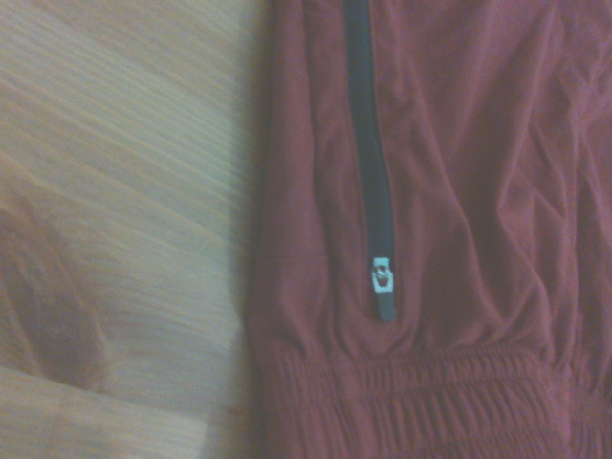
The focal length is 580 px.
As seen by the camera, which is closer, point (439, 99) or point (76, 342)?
point (76, 342)

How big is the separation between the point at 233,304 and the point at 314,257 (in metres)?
0.029

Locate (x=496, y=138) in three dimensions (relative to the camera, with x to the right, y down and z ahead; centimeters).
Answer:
(7.6, -3.6, 23.2)

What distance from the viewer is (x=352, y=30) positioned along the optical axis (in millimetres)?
203

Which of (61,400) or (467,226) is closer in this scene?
(61,400)

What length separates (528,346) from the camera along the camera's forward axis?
8.57 inches

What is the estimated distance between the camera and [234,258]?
185 mm

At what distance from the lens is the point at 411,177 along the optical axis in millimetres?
201

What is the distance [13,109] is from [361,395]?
131mm

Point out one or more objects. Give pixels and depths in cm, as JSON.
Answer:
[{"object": "dark zipper", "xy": [368, 163], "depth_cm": 19.5}, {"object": "gathered elastic waistband", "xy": [421, 403], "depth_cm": 19.3}]

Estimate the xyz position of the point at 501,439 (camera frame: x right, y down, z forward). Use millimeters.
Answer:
(66, 71, 198)

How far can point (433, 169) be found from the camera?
0.206 metres

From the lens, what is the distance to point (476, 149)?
0.229 metres

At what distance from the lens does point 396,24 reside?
8.63 inches

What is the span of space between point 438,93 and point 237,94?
8.1 cm

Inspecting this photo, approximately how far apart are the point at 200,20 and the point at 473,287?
0.423 ft

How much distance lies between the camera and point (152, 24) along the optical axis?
178mm
